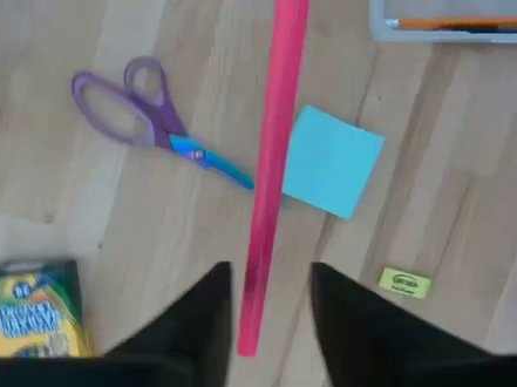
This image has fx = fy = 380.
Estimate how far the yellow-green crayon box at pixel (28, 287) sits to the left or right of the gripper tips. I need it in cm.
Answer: Left by 18.4 centimetres.
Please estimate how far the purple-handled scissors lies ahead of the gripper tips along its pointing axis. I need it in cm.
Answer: 23.1 centimetres.
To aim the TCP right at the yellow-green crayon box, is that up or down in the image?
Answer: Down.
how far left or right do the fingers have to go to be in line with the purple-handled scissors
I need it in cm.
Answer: Left by 7.5 centimetres.
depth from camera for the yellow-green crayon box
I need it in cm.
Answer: 31.0 centimetres.
